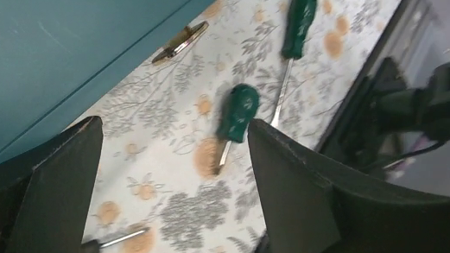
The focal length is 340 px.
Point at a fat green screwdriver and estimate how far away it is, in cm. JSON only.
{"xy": [240, 106], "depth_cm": 34.0}
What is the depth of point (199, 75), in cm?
35.2
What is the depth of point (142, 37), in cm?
14.4
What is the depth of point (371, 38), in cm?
52.7
